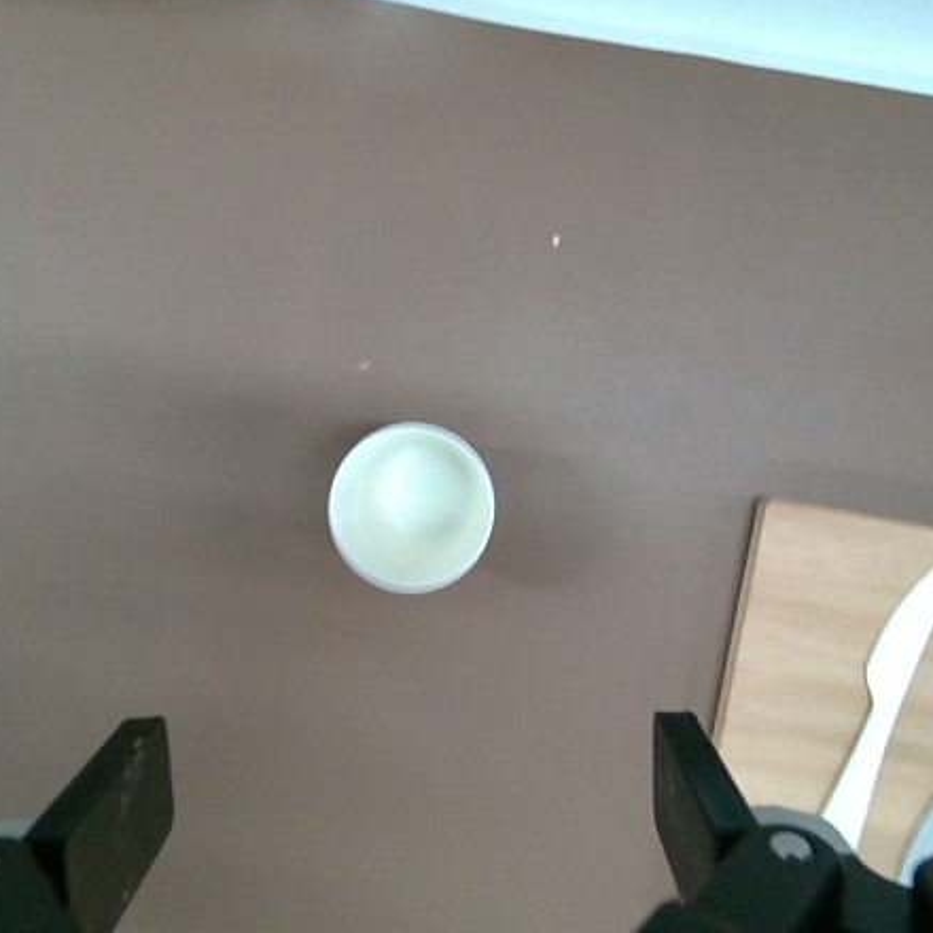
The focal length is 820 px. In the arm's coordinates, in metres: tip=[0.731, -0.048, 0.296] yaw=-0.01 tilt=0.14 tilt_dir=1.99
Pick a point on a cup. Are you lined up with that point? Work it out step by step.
Cup: at (439, 524)
Spot straight below the gripper: (467, 552)
Error right in the image ≈ -0.015 m
Error up in the image ≈ 0.011 m
Image right, in the arm's axes = (cos(yaw), sin(yaw)) = (cos(-0.01), sin(-0.01)) = (1.000, -0.010)
Image up, in the arm's axes = (-sin(yaw), cos(yaw)) = (0.010, 1.000)
Move = error right × image right + error up × image up = -0.015 × (1.000, -0.010) + 0.011 × (0.010, 1.000) = (-0.015, 0.011) m
New position = tip + move = (0.731, -0.048) + (-0.015, 0.011) = (0.716, -0.037) m
Distance to move = √((-0.015)² + 0.011²) = 0.019 m
Lined up (within 0.02 m)? 0.019 < 0.02, so yes
